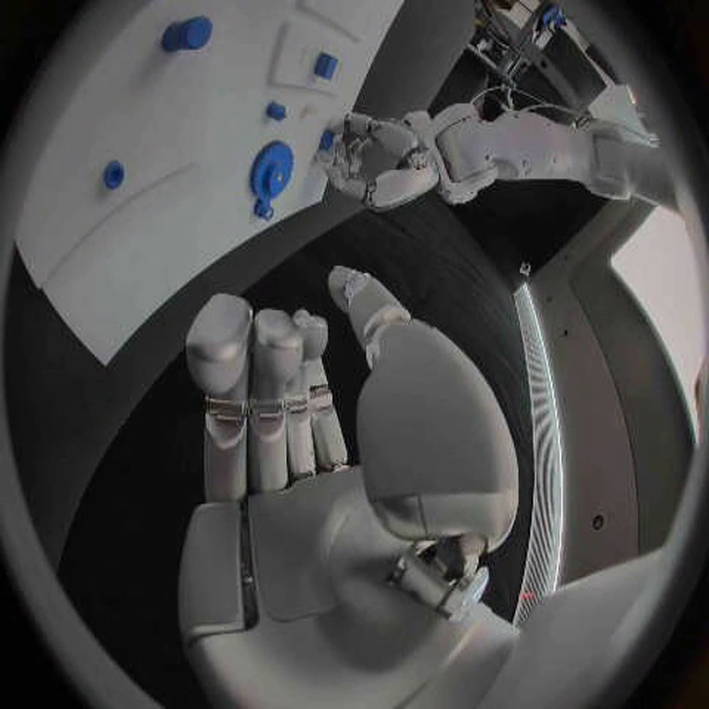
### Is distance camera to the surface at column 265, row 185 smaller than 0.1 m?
No

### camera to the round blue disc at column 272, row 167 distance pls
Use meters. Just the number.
0.173

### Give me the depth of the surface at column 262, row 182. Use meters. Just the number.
0.180

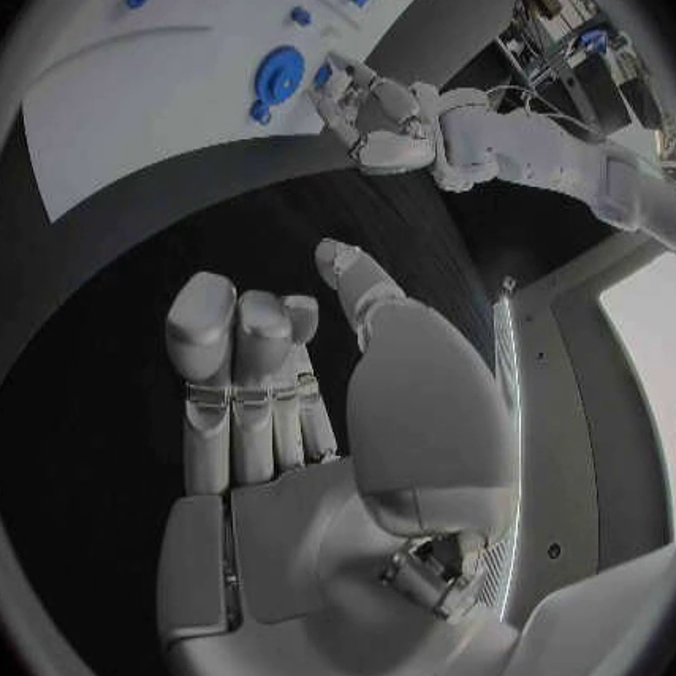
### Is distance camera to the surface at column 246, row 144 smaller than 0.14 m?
No

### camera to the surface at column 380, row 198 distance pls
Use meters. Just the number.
1.217

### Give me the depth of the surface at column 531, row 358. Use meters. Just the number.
1.425

